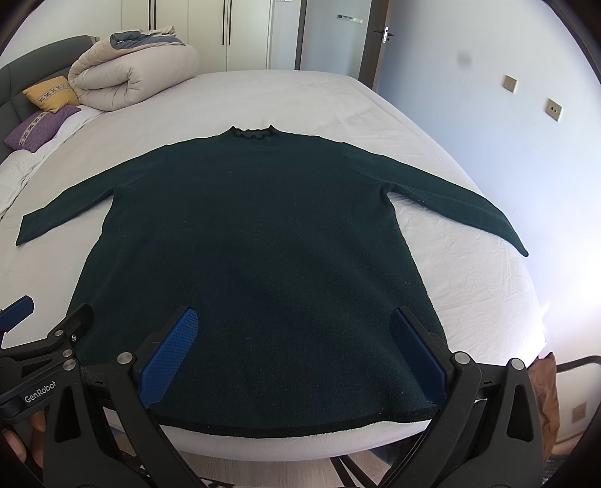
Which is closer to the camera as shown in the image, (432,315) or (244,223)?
(432,315)

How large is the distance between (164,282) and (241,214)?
15.0cm

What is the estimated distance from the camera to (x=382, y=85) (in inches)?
61.06

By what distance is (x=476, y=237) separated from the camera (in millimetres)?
381

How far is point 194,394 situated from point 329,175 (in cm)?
41.2

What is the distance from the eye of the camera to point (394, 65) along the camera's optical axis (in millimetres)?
1337

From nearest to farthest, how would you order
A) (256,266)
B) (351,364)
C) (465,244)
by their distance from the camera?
(351,364) < (256,266) < (465,244)

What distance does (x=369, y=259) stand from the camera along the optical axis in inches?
12.40

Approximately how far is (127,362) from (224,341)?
174 millimetres

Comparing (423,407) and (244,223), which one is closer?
(423,407)

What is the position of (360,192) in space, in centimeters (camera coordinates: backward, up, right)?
(-40.8, 9.6, 11.7)

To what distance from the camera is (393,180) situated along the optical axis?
452 mm

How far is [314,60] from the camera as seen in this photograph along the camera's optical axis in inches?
84.41

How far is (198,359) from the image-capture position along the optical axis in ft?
0.680

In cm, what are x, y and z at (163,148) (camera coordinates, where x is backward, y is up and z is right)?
(-45.2, 22.8, -31.5)

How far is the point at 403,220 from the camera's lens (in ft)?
1.234

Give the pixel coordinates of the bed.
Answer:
(500, 300)

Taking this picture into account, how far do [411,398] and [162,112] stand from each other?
0.980 m
